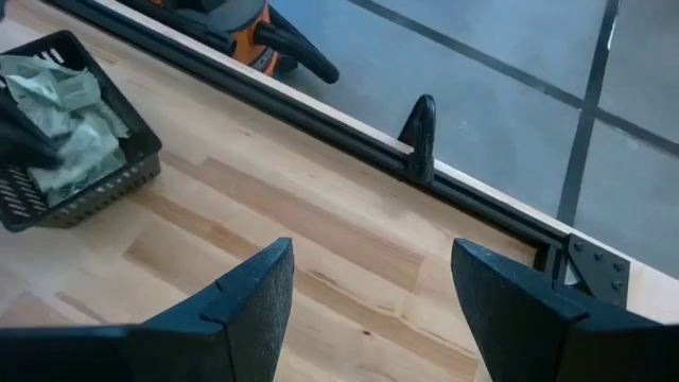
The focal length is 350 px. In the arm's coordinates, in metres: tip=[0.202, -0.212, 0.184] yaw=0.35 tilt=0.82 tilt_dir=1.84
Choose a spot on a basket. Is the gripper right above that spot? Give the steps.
Basket: pixel (27, 212)
Spot straight below the gripper: (338, 318)
Gap right in the image ≈ -0.238 m
Gap up in the image ≈ 0.065 m
Image right, in the arm's axes = (cos(yaw), sin(yaw)) = (cos(0.35), sin(0.35)) = (0.939, 0.343)
Image up, in the arm's axes = (-sin(yaw), cos(yaw)) = (-0.343, 0.939)
Move = gap right · image right + gap up · image up = -0.238 · (0.939, 0.343) + 0.065 · (-0.343, 0.939) = (-0.246, -0.021) m
Target = tip + move = (0.202, -0.212) + (-0.246, -0.021) = (-0.044, -0.233) m
Length of the move = √((-0.246)² + (-0.021)²) = 0.247 m
Lined up (within 0.02 m)? 0.247 ≥ 0.02, so no
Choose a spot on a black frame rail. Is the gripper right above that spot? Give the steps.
Black frame rail: pixel (567, 250)
Spot straight below the gripper: (338, 318)
Gap right in the image ≈ 0.214 m
Gap up in the image ≈ 0.061 m
Image right, in the arm's axes = (cos(yaw), sin(yaw)) = (cos(0.35), sin(0.35)) = (0.939, 0.343)
Image up, in the arm's axes = (-sin(yaw), cos(yaw)) = (-0.343, 0.939)
Move = gap right · image right + gap up · image up = 0.214 · (0.939, 0.343) + 0.061 · (-0.343, 0.939) = (0.180, 0.131) m
Target = tip + move = (0.202, -0.212) + (0.180, 0.131) = (0.382, -0.081) m
Length of the move = √(0.180² + 0.131²) = 0.223 m
Lined up (within 0.02 m)? 0.223 ≥ 0.02, so no
